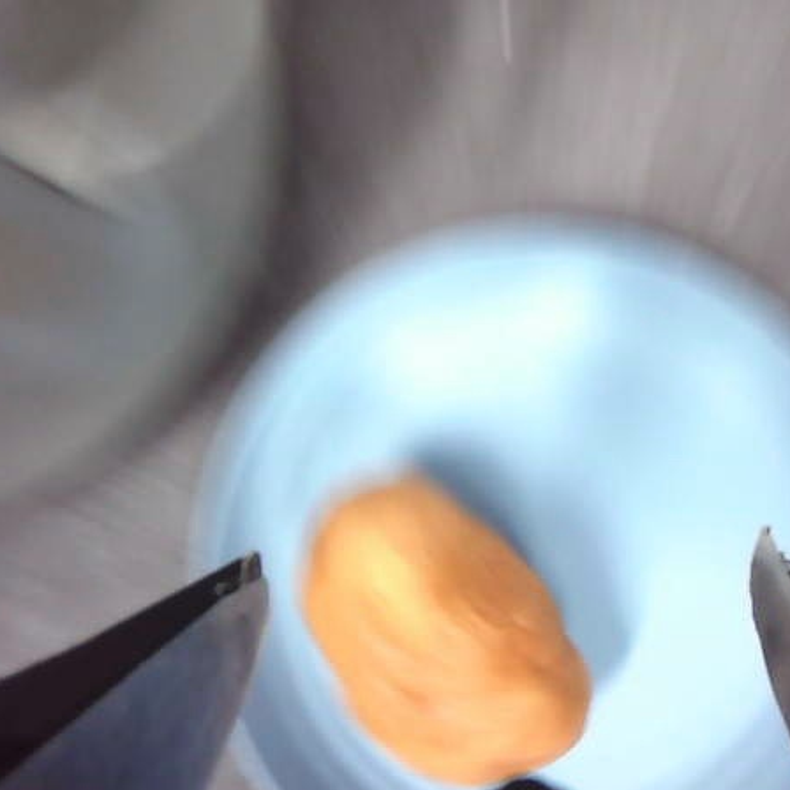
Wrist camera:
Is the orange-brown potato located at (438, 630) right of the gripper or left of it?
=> left
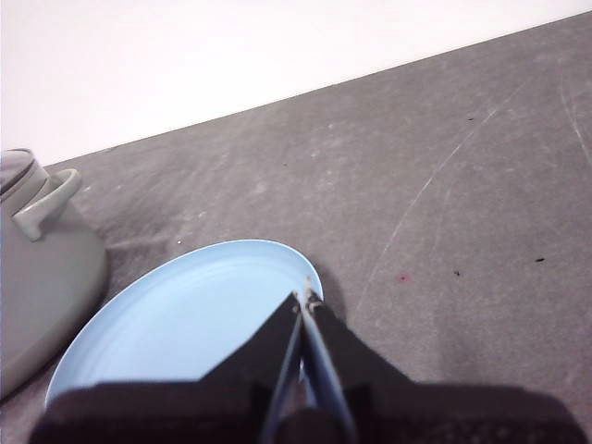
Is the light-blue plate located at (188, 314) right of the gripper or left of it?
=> left
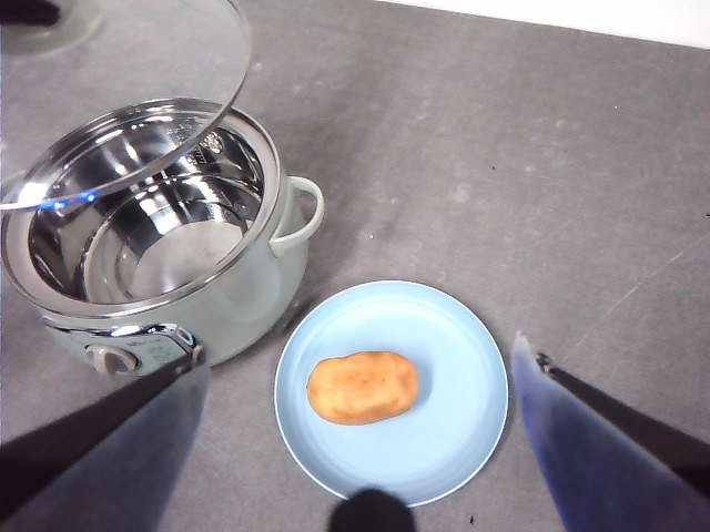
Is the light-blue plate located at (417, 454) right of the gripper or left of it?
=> right
